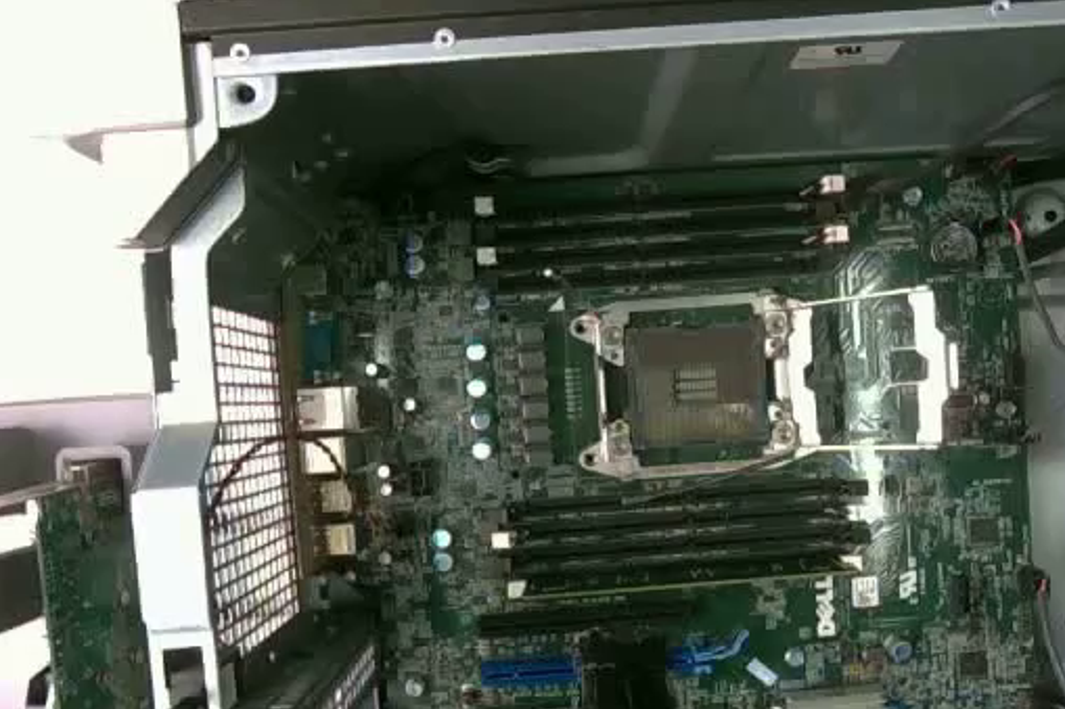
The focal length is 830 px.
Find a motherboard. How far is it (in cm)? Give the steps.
Position in the image: (704, 410)
Edges: (311, 501), (1024, 470)
Size in pixels = √((1024 − 311)² + (501 − 470)²) = 714 px
Actual size ≈ 30.3 cm
Distance from the camera = focal length × actual size ÷ size in pixels = 830 × 30.3 ÷ 714 = 35.2 cm
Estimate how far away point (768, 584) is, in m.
0.356
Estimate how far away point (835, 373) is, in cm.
35.2
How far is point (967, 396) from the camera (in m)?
0.351
